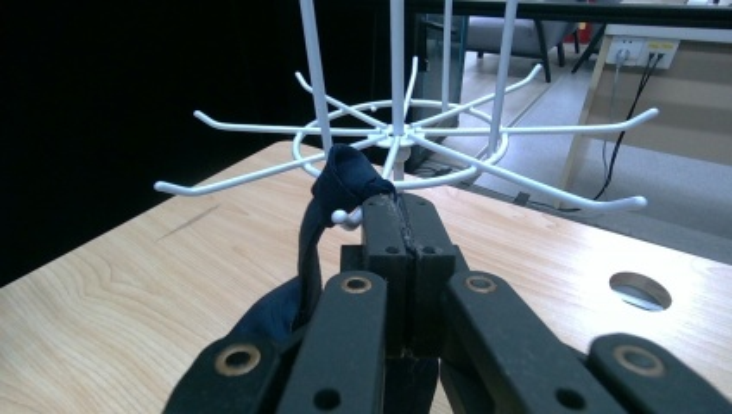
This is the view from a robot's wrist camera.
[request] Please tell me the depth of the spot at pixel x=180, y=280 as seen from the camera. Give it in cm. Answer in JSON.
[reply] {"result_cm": 38.8}
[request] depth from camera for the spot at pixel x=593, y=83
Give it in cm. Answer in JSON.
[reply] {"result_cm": 121.3}
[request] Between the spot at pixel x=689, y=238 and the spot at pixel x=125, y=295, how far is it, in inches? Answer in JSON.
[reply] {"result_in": 66.9}
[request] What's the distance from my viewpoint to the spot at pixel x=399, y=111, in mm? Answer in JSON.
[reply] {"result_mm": 177}
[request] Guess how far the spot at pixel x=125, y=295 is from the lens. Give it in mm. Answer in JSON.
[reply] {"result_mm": 374}
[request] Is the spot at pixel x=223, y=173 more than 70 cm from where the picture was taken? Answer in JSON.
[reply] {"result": false}
